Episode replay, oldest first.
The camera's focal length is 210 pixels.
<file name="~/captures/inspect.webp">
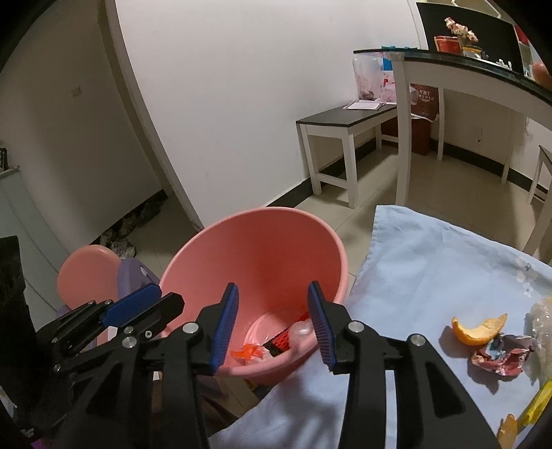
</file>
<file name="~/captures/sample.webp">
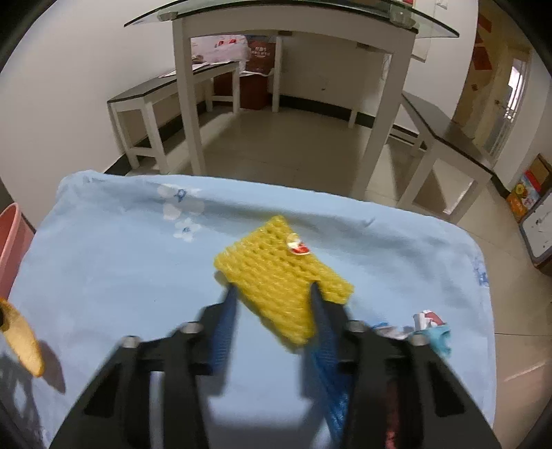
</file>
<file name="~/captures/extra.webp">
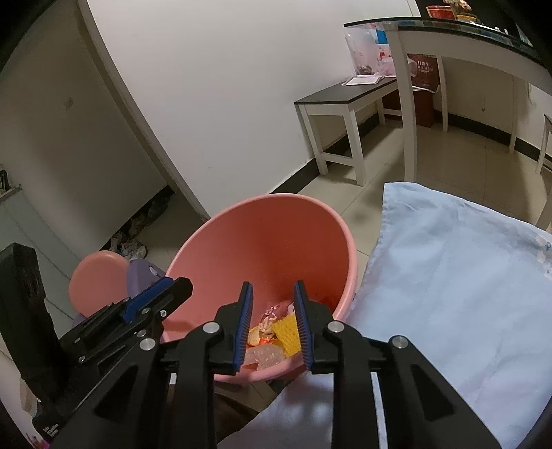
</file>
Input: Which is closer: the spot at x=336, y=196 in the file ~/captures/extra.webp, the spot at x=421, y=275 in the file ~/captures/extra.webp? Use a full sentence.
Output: Depth-wise, of the spot at x=336, y=196 in the file ~/captures/extra.webp and the spot at x=421, y=275 in the file ~/captures/extra.webp, the nearer is the spot at x=421, y=275 in the file ~/captures/extra.webp.
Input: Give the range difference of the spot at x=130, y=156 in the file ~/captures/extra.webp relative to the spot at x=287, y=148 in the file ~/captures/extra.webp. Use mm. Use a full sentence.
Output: The spot at x=130, y=156 in the file ~/captures/extra.webp sits deeper in the scene than the spot at x=287, y=148 in the file ~/captures/extra.webp, by 469 millimeters.
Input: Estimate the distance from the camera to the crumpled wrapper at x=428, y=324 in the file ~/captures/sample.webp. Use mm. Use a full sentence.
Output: Looking through the camera, the crumpled wrapper at x=428, y=324 in the file ~/captures/sample.webp is about 104 millimeters away.
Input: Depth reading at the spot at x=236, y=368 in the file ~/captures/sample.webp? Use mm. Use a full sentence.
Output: The camera's distance to the spot at x=236, y=368 in the file ~/captures/sample.webp comes out to 104 millimeters.
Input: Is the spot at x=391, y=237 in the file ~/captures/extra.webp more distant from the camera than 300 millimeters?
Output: No.
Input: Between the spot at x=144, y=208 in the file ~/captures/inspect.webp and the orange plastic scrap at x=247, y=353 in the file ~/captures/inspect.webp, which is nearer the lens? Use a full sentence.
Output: Looking at the orange plastic scrap at x=247, y=353 in the file ~/captures/inspect.webp and the spot at x=144, y=208 in the file ~/captures/inspect.webp, what sits nearer the lens is the orange plastic scrap at x=247, y=353 in the file ~/captures/inspect.webp.
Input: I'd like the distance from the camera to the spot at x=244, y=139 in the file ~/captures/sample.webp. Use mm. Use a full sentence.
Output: The distance between the lens and the spot at x=244, y=139 in the file ~/captures/sample.webp is 1184 millimeters.
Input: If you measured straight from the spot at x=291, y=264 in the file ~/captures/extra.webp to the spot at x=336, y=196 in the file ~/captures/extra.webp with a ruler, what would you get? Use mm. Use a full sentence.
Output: The actual distance between the spot at x=291, y=264 in the file ~/captures/extra.webp and the spot at x=336, y=196 in the file ~/captures/extra.webp is close to 791 millimeters.
